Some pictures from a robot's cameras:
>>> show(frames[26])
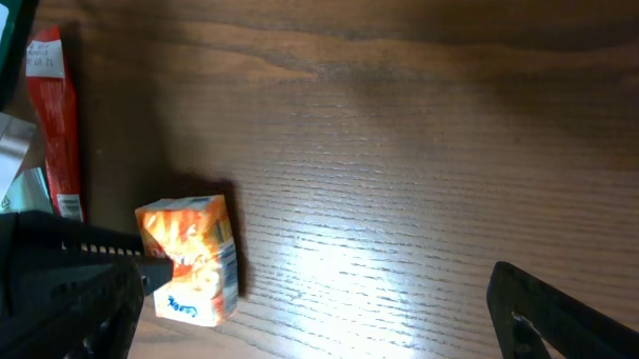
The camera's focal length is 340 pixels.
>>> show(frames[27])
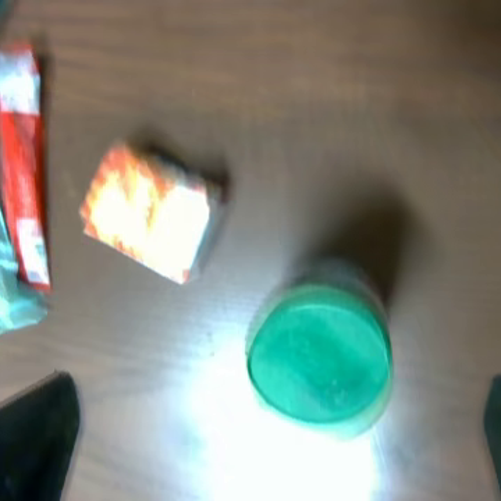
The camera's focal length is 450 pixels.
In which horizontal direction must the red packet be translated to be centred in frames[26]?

right

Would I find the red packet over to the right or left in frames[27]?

left

